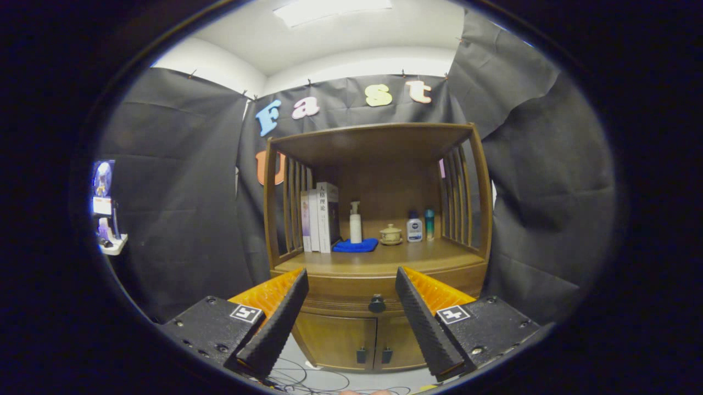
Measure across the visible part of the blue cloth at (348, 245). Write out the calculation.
Real size: about 15.4 cm
Edges: (333, 247), (377, 244)
Apparent size = sqrt((377 - 333)^2 + (247 - 244)^2) = 44 px
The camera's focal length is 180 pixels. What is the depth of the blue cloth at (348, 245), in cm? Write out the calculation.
Depth = focal length * real size / apparent size = 180 * 15.4 / 44 = 63.0 cm
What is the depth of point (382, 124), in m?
0.385
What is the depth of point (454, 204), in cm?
52.0
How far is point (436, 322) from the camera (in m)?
0.061
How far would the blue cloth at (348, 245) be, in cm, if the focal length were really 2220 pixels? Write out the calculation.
Depth = focal length * real size / apparent size = 2220 * 15.4 / 44 = 777.0 cm
